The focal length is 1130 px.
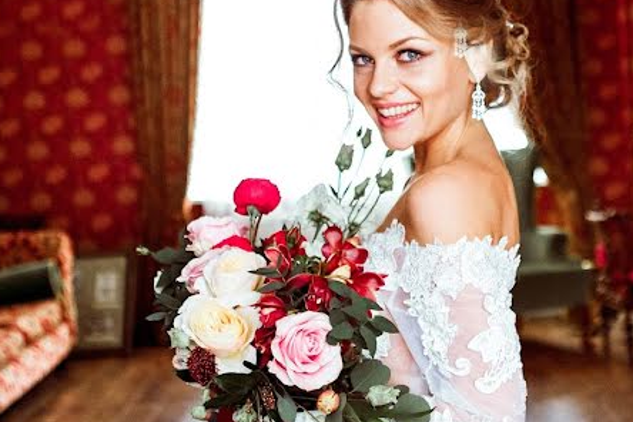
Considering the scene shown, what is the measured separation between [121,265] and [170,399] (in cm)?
148

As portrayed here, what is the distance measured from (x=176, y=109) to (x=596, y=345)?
320 centimetres

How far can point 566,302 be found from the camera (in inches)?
256

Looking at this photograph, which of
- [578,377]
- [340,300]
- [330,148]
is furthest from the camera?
[330,148]

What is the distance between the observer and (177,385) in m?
6.42

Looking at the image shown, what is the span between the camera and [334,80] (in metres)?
1.71

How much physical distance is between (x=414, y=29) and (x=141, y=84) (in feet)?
21.0

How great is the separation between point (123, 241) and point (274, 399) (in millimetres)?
6724

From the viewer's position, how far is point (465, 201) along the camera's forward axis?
1519mm

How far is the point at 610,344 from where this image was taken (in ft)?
22.8

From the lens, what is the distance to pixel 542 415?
5.36 meters

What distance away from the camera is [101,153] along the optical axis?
7948mm

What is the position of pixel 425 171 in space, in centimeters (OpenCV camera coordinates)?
(16, -6, 164)

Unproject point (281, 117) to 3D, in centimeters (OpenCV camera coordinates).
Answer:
(-23, -63, 757)

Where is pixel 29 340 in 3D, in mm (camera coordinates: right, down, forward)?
(-1493, 671, 6130)

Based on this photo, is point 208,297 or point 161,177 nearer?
point 208,297

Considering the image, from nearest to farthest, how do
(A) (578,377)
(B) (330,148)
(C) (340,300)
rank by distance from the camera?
(C) (340,300) → (A) (578,377) → (B) (330,148)

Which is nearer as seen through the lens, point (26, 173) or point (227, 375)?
point (227, 375)

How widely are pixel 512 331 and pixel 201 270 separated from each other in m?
0.43

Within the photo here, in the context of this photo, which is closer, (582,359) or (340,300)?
(340,300)

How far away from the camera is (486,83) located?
1682 mm

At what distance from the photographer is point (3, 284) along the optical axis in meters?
6.65

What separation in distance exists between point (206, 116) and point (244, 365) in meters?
6.51
